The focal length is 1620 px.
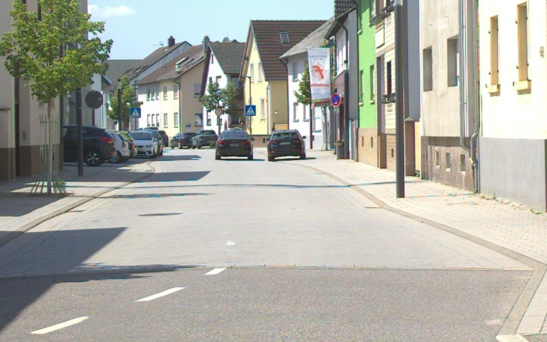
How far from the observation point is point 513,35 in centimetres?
3117

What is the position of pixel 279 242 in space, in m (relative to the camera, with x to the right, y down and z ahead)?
(0.07, 0.86, 19.60)

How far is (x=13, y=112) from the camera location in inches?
1904

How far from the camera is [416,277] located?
50.6ft

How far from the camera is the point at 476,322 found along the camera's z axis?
1256cm

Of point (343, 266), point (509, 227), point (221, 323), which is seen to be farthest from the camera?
point (509, 227)

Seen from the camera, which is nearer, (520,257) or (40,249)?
(520,257)

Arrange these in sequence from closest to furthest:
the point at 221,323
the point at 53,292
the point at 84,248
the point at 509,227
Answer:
the point at 221,323 < the point at 53,292 < the point at 84,248 < the point at 509,227

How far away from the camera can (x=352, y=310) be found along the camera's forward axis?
13.1 m

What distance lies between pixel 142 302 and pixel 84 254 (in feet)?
17.0

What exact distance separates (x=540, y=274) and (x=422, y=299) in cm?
225

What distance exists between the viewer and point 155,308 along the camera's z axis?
13.3 m

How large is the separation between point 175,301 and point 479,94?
2094 centimetres

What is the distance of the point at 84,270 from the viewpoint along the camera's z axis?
16487mm

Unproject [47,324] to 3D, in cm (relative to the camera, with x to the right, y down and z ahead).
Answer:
(-170, 115, 1232)

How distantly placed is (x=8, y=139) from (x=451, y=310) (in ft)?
116

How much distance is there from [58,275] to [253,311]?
3.71m

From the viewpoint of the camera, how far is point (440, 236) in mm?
21362

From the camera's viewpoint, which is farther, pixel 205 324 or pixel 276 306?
pixel 276 306

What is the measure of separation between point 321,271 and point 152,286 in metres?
1.85

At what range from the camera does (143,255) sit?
18.3m

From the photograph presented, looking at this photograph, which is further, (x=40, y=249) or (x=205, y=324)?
(x=40, y=249)

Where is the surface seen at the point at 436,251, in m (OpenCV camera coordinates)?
(1.84, 0.90, 18.29)
